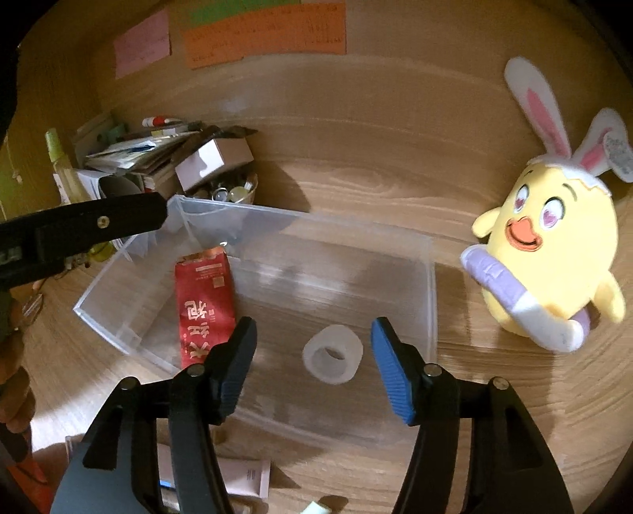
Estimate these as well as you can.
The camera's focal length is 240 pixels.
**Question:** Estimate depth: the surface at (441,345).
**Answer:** 19.3 cm

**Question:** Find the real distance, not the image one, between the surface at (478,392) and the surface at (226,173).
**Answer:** 30.7 cm

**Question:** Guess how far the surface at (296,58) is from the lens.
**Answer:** 19.5 cm

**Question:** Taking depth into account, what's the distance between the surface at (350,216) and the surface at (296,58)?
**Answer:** 21.3 cm

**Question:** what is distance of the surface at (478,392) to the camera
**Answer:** 6.3 cm

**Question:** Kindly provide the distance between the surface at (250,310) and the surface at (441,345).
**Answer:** 18.3 cm

